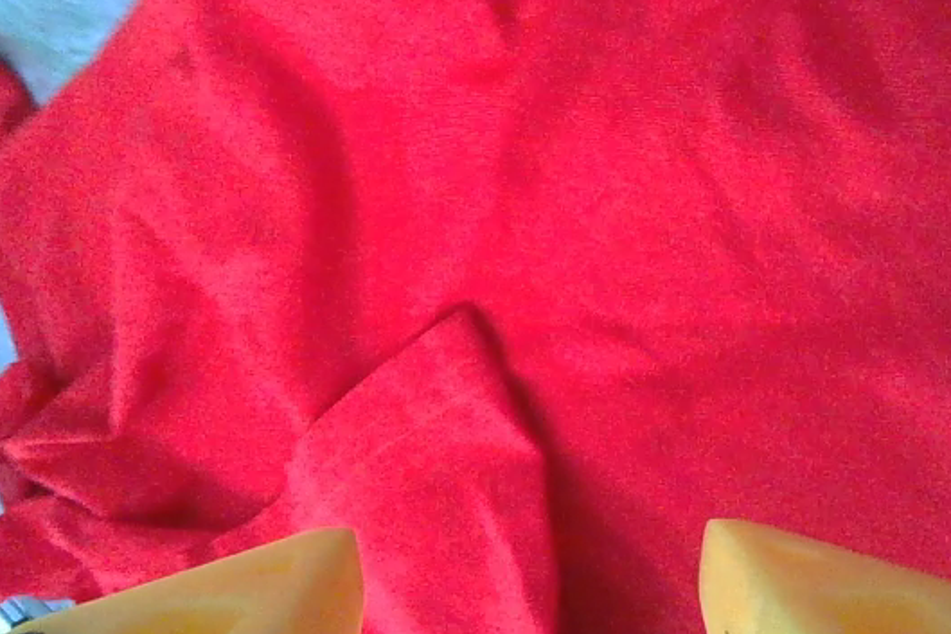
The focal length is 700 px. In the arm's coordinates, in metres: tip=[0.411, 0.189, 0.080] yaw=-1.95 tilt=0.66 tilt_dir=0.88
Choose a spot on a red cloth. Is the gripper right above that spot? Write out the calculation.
Red cloth: at (642, 200)
Where the gripper would land: (707, 406)
Error right in the picture ≈ -0.014 m
Error up in the picture ≈ 0.041 m
Picture right, in the arm's axes = (cos(yaw), sin(yaw)) = (cos(-1.95), sin(-1.95)) = (-0.370, -0.929)
Picture up, in the arm's axes = (-sin(yaw), cos(yaw)) = (0.929, -0.370)
Move = error right × picture right + error up × picture up = -0.014 × (-0.370, -0.929) + 0.041 × (0.929, -0.370) = (0.043, -0.002) m
Target = tip + move = (0.411, 0.189) + (0.043, -0.002) = (0.454, 0.187) m
Distance to move = √(0.043² + (-0.002)²) = 0.043 m
Lined up (within 0.02 m)? 0.043 ≥ 0.02, so no
